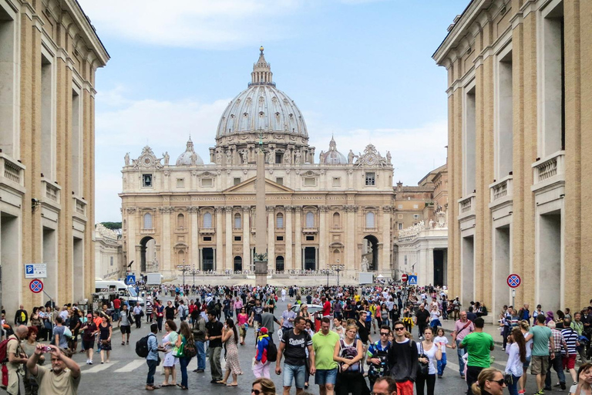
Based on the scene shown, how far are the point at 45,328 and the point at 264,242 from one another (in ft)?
154

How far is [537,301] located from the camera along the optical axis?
26719 mm

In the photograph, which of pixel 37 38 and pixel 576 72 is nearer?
pixel 576 72

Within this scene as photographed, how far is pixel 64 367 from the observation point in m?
10.1

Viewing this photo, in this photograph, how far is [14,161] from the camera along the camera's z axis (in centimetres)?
2611

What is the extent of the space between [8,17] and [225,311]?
57.4 ft

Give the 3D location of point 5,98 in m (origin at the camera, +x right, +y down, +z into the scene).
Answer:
(-8.41, -2.86, 26.59)

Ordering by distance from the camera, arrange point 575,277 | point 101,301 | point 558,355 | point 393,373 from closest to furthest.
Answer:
point 393,373
point 558,355
point 575,277
point 101,301

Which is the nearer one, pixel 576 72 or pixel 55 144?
pixel 576 72

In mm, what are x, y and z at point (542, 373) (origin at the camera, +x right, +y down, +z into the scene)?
(4335, 3100, 16203)

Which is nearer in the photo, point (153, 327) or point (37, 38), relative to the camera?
point (153, 327)

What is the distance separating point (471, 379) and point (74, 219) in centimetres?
2491

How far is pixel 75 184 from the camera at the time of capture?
37.8 metres

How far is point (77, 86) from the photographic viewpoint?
37.1 meters

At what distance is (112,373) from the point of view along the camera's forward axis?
20750 millimetres

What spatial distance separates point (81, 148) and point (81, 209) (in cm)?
252

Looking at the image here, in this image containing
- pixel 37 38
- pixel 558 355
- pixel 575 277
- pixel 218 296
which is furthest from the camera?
pixel 218 296

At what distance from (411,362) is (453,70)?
28.3m

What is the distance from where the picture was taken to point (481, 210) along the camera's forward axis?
111ft

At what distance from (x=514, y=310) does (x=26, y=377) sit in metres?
16.2

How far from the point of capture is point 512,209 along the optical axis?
2950cm

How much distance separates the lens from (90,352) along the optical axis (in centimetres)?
2288

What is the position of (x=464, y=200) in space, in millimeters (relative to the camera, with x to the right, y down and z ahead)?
(6803, 109, 37188)
